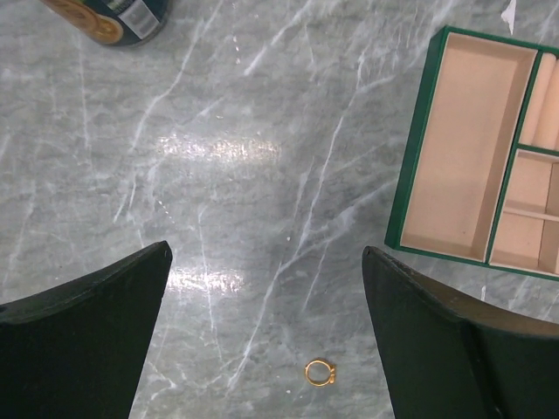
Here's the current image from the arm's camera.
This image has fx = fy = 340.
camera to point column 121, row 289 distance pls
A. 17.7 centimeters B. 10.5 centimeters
B.
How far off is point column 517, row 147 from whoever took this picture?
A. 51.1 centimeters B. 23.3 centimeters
B.
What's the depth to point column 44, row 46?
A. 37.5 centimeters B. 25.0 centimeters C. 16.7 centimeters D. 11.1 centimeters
B.
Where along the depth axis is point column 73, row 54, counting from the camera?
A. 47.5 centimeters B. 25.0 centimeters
B.
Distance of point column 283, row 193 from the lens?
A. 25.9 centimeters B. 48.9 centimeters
A.
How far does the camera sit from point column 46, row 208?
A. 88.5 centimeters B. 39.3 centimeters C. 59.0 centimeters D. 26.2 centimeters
D.
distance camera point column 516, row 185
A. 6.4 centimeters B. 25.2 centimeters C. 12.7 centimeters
B.
